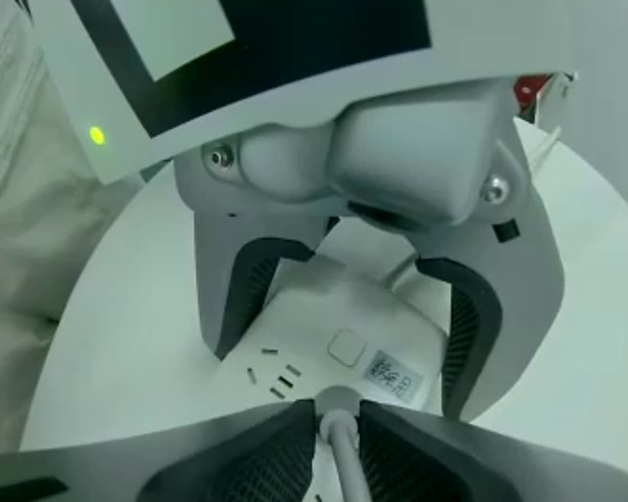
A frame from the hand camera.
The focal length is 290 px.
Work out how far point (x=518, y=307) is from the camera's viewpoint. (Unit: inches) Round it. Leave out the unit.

4

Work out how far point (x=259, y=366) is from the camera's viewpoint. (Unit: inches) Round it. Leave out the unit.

5

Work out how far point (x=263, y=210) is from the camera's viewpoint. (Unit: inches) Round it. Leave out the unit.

4

